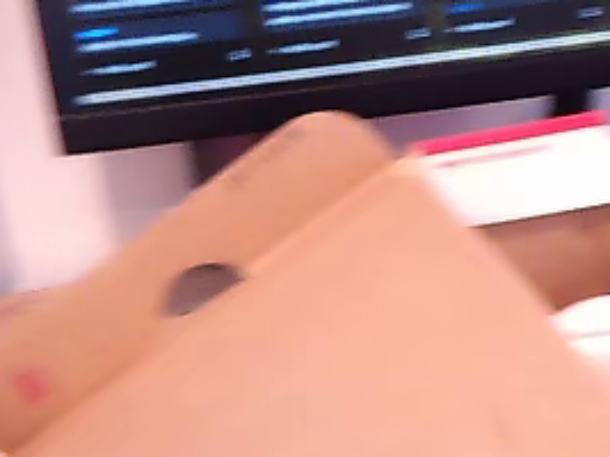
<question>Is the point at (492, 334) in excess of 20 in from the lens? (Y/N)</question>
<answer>N</answer>
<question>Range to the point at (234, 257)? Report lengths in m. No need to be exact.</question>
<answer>0.43 m.</answer>
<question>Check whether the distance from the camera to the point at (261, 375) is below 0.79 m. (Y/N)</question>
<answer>Y</answer>
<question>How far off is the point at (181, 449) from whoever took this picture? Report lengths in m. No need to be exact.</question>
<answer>Approximately 0.35 m.</answer>
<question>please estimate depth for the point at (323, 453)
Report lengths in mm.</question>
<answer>Around 290 mm.</answer>
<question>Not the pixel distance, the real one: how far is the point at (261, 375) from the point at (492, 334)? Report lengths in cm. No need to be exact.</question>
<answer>About 10 cm, straight-line.</answer>
